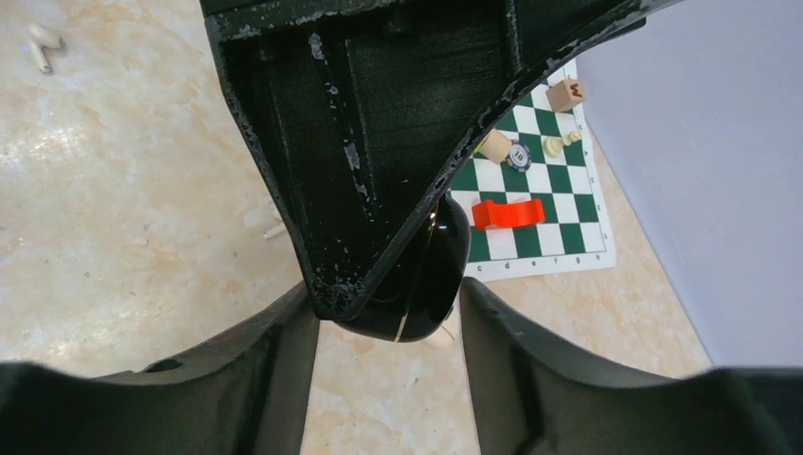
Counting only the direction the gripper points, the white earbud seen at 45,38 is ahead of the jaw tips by twenty centimetres.
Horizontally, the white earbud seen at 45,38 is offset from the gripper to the left.
